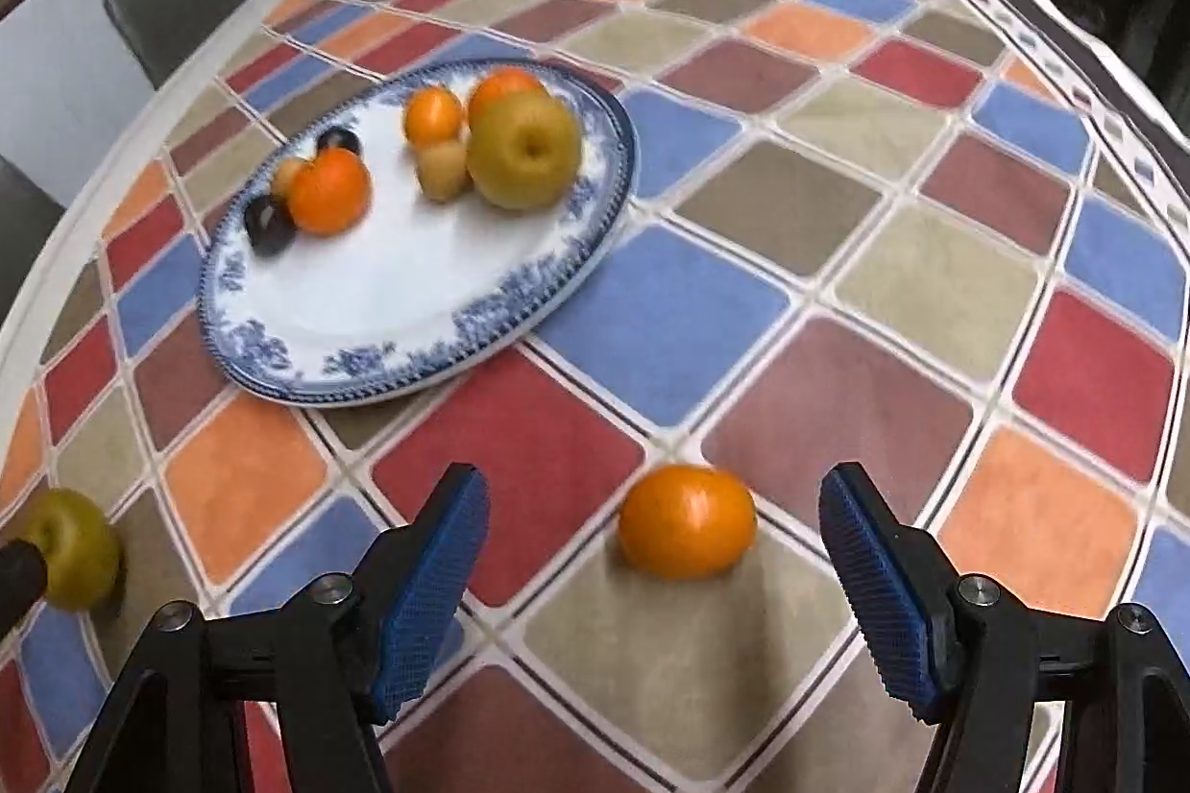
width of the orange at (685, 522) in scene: 3.4 centimetres.
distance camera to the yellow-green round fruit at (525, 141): 21.0 centimetres.
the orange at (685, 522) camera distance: 13.5 centimetres.
